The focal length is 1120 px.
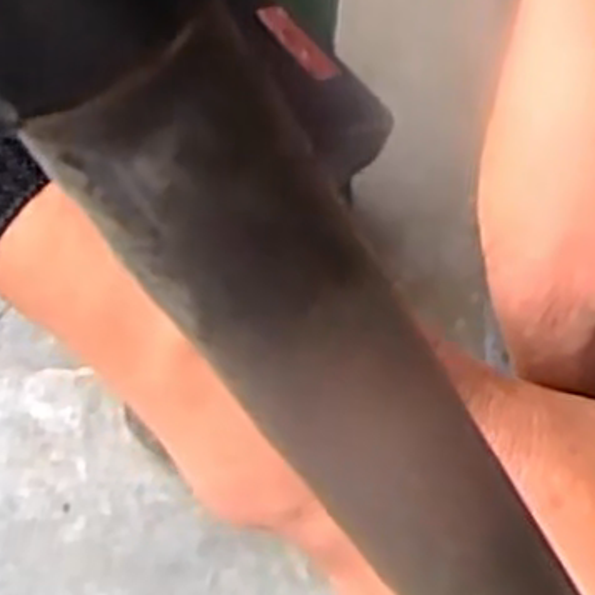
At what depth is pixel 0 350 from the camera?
2.748 ft

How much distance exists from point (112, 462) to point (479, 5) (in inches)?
21.47

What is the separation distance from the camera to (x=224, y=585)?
2.370ft

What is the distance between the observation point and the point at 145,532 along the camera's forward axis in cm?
74.7

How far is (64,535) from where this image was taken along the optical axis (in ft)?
2.463

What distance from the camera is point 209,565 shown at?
73.2 centimetres

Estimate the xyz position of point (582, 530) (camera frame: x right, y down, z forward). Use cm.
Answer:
(5.0, 4.1, 19.6)

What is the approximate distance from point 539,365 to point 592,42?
0.226ft

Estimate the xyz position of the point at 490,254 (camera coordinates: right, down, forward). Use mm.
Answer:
(40, -9, 235)

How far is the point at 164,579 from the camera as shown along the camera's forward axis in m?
0.728

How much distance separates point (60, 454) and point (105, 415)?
0.042 meters

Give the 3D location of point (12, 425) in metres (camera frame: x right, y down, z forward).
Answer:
(-0.206, 0.093, 0.801)

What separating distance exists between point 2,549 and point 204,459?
1.913ft

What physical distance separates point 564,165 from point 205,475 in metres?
0.093

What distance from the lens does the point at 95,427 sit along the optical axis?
795 mm

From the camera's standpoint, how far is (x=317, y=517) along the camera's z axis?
0.711 feet

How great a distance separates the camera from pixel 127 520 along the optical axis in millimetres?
753
